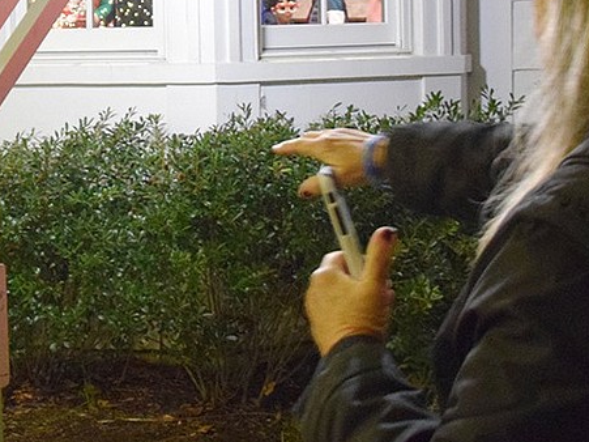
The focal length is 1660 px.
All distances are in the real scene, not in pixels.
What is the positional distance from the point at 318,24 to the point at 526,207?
662 cm

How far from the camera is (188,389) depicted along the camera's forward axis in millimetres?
7231

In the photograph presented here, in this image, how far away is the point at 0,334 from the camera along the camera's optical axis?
493cm

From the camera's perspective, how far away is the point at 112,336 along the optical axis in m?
6.94

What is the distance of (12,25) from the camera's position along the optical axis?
8091 millimetres

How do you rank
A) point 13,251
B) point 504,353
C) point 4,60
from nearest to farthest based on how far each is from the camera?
1. point 504,353
2. point 4,60
3. point 13,251

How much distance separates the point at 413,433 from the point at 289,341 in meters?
5.23

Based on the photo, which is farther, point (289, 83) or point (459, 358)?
point (289, 83)

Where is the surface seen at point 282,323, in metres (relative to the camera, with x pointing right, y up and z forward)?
(-0.05, -0.42, 6.83)

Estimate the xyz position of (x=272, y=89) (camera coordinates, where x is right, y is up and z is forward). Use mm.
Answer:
(-105, 621, 7857)

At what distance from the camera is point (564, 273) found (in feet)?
5.18

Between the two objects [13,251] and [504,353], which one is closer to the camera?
[504,353]

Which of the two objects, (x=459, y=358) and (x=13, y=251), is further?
(x=13, y=251)

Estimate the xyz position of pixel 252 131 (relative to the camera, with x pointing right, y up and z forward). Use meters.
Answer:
(-0.17, 0.36, 6.74)

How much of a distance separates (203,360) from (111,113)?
1405 mm

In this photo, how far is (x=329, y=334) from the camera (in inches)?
71.9

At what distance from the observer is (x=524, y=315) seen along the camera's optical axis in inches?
61.7

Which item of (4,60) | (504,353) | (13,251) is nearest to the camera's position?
(504,353)

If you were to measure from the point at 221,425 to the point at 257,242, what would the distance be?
776 mm

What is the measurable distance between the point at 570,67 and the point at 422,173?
3.29 feet

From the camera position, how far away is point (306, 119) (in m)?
7.92

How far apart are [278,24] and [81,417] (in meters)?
2.33

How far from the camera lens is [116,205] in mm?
6808
